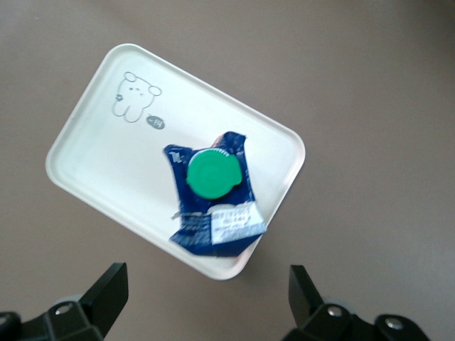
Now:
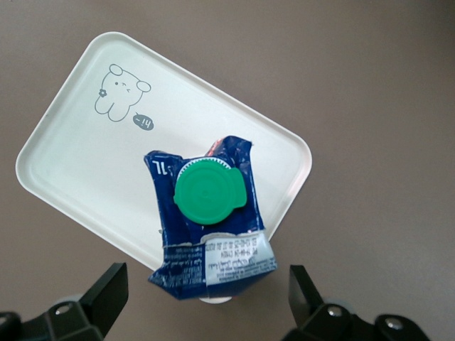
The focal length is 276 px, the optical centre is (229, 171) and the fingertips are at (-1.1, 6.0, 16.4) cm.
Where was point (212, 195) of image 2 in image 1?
[215, 176]
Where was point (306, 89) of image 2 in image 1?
[299, 89]
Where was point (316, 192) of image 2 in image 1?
[309, 181]
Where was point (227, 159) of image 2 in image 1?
[227, 149]
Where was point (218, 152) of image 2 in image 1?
[220, 144]
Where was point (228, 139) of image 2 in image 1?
[227, 134]
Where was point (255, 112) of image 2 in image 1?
[253, 110]
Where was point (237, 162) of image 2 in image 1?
[234, 151]
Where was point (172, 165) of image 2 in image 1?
[184, 155]
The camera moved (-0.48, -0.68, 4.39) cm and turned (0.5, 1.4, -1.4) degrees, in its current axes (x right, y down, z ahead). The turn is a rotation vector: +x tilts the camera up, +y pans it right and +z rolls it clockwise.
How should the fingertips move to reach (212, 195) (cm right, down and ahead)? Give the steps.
Same point in image 1: (215, 176)
Lens distortion: small
With the camera's turn undone = (215, 176) rotated by (-0.5, -1.4, 1.4) degrees = (208, 178)
Disparity in y = 178 − 195 = -17 px
Pixels from centre = 178 − 171 = 7 px
Depth = (focal length × move down − pixels from centre × move ahead) / disparity = (276 × (-0.68) − 7 × 4.39) / (-17) = (-187.68 − 30.73) / (-17) = -218.41 / (-17) = 12.8 cm
Right of the camera = (x − centre x) × depth / focal length = (212 − 229) × 12.8 / 276 = -0.8 cm
Down from the camera = (y − centre y) × depth / focal length = (195 − 171) × 12.8 / 276 = 1.1 cm
From the fingertips = (right, down, depth) − fingertips = (-0.8, 1.1, 12.8) − (-1.1, 6.0, 16.4) = (0.3, -4.9, -3.6) cm
Between the fingers? no
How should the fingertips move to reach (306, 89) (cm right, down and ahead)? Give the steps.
Same point in image 1: (299, 89)
Lens distortion: small
With the camera's turn undone = (299, 89) rotated by (-0.5, -1.4, 1.4) degrees = (294, 94)
Disparity in x = 294 − 306 = -12 px
Pixels from centre = 294 − 229 = 65 px
Depth = (focal length × move right − pixels from centre × move ahead) / disparity = (276 × (-0.48) − 65 × 4.39) / (-12) = (-132.48 − 285.35) / (-12) = -417.83 / (-12) = 34.8 cm
Right of the camera = (x − centre x) × depth / focal length = (306 − 229) × 34.8 / 276 = 9.7 cm
Down from the camera = (y − centre y) × depth / focal length = (89 − 171) × 34.8 / 276 = -10.3 cm
From the fingertips = (right, down, depth) − fingertips = (9.7, -10.3, 34.8) − (-1.1, 6.0, 16.4) = (10.8, -16.3, 18.4) cm
Between the fingers? no
